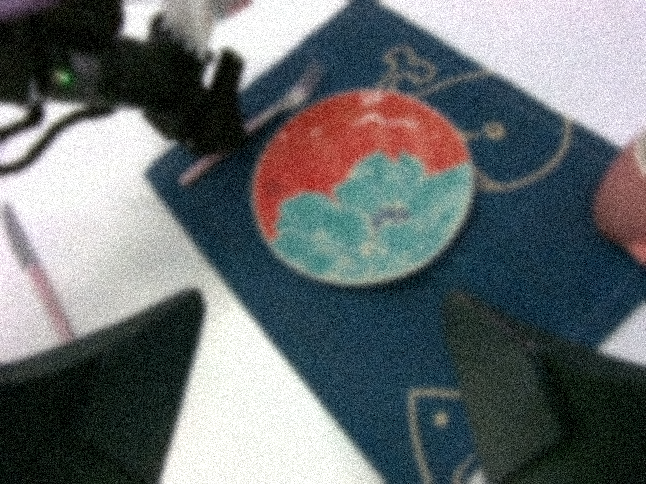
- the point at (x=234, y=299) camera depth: 39.7 centimeters
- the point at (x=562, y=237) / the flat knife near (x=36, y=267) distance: 55.9 centimeters
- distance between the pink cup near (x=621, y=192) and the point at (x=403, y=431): 25.1 centimeters
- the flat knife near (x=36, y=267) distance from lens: 45.7 centimeters
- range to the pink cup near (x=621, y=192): 29.6 centimeters
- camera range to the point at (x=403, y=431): 32.3 centimeters
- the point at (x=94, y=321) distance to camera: 42.0 centimeters
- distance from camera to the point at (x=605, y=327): 32.0 centimeters
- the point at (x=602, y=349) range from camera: 31.7 centimeters
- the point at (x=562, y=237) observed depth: 35.3 centimeters
